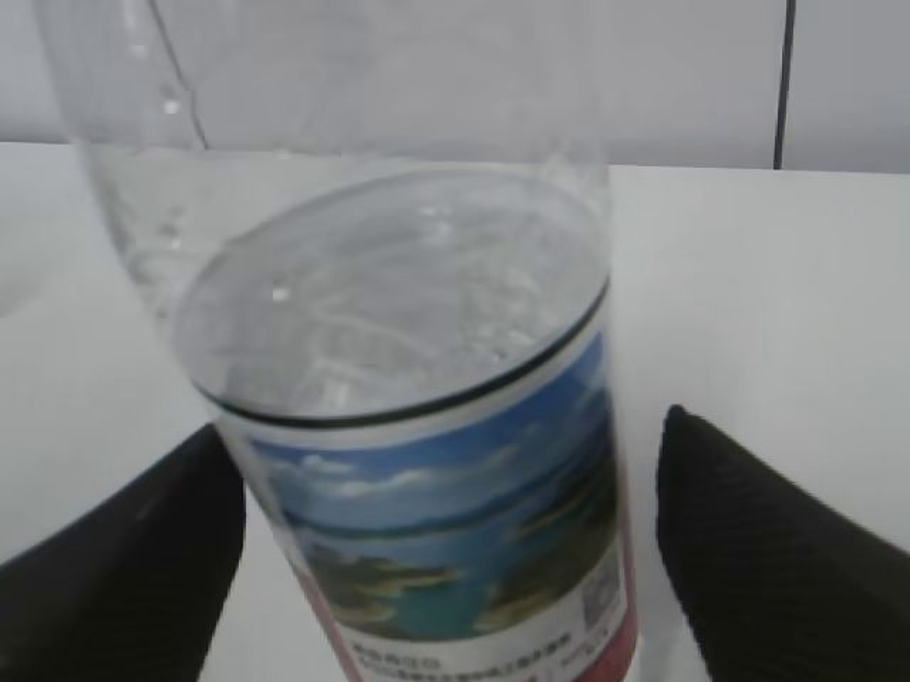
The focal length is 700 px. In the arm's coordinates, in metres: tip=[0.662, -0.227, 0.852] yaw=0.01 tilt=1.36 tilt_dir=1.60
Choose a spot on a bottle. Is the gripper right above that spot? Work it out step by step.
Bottle: at (431, 498)
Going straight down, the gripper lands: below the picture
Error right in the picture ~ 0.000 m
Error up in the picture ~ -0.027 m, after correcting for the viewing angle (in raw pixels, the point is above the landing spot)
Picture right, in the arm's axes = (cos(yaw), sin(yaw)) = (cos(0.01), sin(0.01)) = (1.000, 0.010)
Picture up, in the arm's axes = (-sin(yaw), cos(yaw)) = (-0.010, 1.000)
Move = error right * picture right + error up * picture up = 0.000 * (1.000, 0.010) + (-0.027) * (-0.010, 1.000) = (0.000, -0.027) m
New position = tip + move = (0.662, -0.227) + (0.000, -0.027) = (0.662, -0.254) m
Distance to move = sqrt(0.000**2 + (-0.027)**2) = 0.027 m
Lined up (within 0.02 m)? 0.027 >= 0.02, so no
